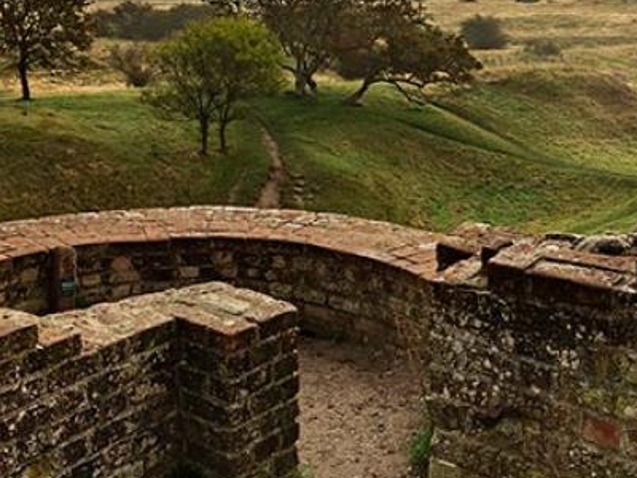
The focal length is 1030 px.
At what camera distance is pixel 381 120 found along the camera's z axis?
33062 millimetres

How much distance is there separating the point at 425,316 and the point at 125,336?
149 inches

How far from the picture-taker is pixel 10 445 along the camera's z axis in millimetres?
5450

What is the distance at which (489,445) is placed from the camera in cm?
497

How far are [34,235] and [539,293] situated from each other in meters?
6.80

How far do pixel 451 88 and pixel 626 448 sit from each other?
34122mm

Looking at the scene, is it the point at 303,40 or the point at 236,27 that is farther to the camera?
the point at 303,40

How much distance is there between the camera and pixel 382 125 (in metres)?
32.6

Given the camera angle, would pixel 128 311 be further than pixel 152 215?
No

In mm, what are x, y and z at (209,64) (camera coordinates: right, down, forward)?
(-2980, -4684, 27324)

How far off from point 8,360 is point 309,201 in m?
19.9

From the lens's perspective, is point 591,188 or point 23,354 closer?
point 23,354

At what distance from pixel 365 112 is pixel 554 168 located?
6837 mm

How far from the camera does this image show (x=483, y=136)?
33.4 metres

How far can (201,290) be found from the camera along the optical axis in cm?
701

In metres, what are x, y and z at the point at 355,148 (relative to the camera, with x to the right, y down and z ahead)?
(1.00, -2.65, 30.19)

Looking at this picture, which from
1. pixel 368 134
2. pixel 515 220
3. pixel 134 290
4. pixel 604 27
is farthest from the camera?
pixel 604 27

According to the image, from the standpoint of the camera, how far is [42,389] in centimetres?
560

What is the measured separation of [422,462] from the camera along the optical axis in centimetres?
765

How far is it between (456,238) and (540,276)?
402 cm

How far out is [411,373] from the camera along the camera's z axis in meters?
9.36

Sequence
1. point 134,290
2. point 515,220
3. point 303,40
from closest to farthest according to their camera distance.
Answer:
point 134,290 < point 515,220 < point 303,40

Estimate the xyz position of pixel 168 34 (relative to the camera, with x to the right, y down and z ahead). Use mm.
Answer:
(-9160, -12321, 61019)
